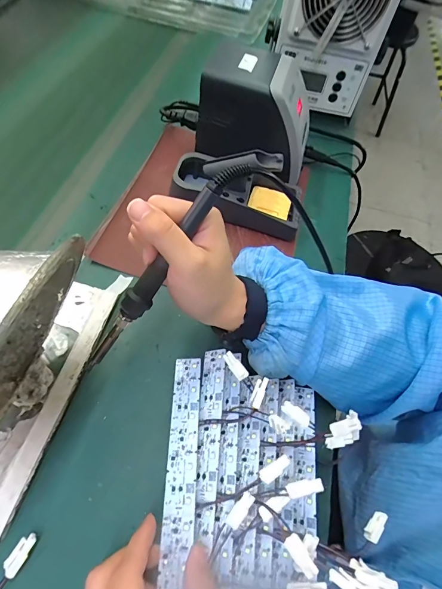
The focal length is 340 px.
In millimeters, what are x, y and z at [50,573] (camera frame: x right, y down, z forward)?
(-123, 201, 249)

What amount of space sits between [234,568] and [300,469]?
0.296ft

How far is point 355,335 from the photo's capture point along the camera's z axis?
1.026 ft

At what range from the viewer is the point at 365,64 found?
0.532m

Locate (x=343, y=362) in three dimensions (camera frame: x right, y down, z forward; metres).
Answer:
(0.109, 0.061, 0.308)

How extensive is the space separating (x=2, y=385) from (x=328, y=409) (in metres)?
0.290

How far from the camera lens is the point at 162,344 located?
13.87 inches

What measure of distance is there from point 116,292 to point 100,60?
1.575 feet

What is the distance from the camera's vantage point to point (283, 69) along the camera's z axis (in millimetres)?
439

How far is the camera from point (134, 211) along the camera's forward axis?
23.6cm

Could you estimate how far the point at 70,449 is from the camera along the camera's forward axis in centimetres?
29.2

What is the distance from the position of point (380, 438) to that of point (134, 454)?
0.267 m

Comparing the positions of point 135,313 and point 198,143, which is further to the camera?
point 198,143

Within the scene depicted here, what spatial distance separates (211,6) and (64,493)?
102.1 centimetres

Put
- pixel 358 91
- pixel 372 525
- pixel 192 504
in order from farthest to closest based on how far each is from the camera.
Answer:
pixel 358 91 → pixel 372 525 → pixel 192 504

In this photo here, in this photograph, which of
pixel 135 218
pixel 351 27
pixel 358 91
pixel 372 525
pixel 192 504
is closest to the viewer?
pixel 135 218

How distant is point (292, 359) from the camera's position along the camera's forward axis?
0.945 ft

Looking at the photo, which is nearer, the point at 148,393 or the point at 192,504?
the point at 192,504

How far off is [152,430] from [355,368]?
19.1 centimetres

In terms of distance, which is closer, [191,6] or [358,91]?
[358,91]

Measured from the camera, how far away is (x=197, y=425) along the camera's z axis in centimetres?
29.9

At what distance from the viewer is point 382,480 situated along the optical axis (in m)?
0.335

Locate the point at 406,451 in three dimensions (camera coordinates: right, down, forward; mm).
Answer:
(171, 145, 318)
